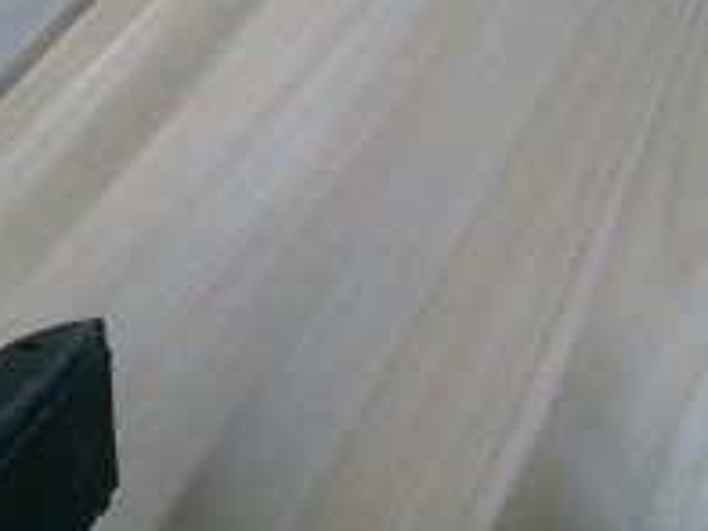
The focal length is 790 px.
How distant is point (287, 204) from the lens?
145 millimetres

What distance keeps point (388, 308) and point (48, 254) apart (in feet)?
0.20

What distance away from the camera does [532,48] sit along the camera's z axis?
16.7 cm

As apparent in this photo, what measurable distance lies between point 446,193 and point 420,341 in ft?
0.10

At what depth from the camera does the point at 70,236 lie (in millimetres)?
139

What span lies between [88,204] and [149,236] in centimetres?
1.4

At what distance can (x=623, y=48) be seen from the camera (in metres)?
0.17

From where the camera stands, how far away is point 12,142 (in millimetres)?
148

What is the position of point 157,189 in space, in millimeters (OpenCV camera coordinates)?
(-36, -14, 145)

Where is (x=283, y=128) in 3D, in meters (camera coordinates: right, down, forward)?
(-0.014, -0.026, 0.153)

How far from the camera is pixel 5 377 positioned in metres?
0.08

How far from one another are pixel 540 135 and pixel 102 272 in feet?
0.28

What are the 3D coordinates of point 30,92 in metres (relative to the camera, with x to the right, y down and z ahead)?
(-0.063, -0.034, 0.155)

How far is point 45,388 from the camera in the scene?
0.250 feet

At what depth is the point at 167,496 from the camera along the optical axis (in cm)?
11.7

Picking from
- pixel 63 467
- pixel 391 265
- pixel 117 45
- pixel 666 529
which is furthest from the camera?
pixel 117 45

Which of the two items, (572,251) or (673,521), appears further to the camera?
(572,251)

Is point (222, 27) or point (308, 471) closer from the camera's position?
point (308, 471)

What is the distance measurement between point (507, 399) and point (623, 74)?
0.256 feet

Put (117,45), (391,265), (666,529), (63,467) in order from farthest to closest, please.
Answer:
(117,45) > (391,265) > (666,529) > (63,467)

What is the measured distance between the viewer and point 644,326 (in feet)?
0.45

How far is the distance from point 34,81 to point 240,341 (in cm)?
7.0

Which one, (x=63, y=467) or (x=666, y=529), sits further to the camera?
(x=666, y=529)
